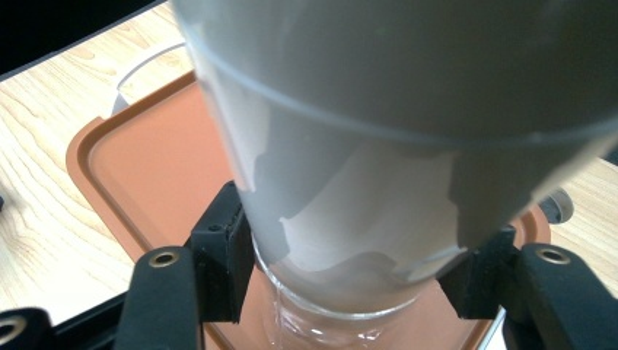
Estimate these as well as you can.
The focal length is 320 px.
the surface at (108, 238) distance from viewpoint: 10.5 in
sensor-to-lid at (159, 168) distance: 7.9 in
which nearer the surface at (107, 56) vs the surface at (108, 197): the surface at (108, 197)
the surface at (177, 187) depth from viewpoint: 7.7 in
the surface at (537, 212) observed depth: 6.9 in
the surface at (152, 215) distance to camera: 7.3 in
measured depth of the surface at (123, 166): 7.9 in
